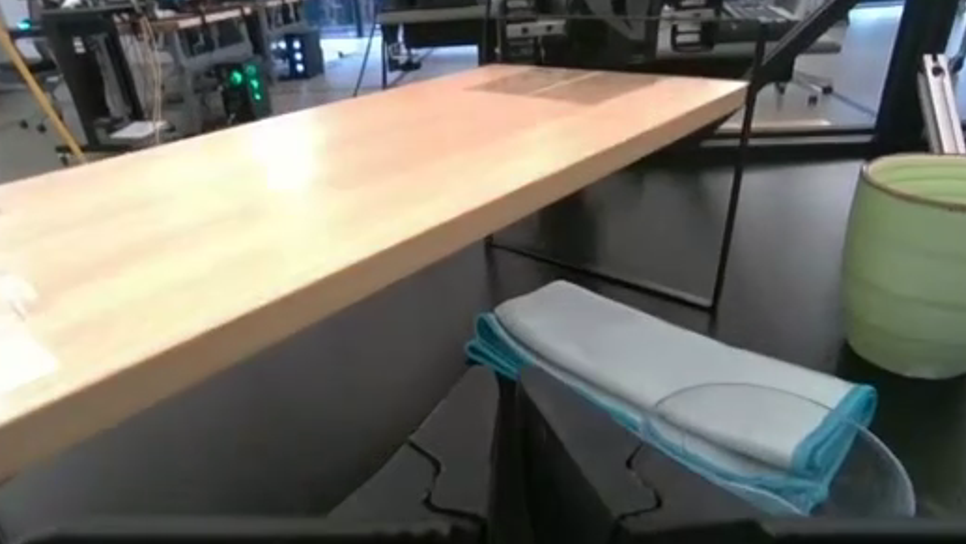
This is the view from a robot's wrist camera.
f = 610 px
Drag the light-blue cloth at pixel column 768, row 447 horizontally toward the nearest side edge of the frame. Which of its sides is at the back, left or right? Answer in JSON.
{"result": "left"}
From the camera's perspective, should a hand pushing the lime-green mug at pixel column 946, row 214 sideways away from the gripper start on its right or left side? Answer in JSON.
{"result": "left"}
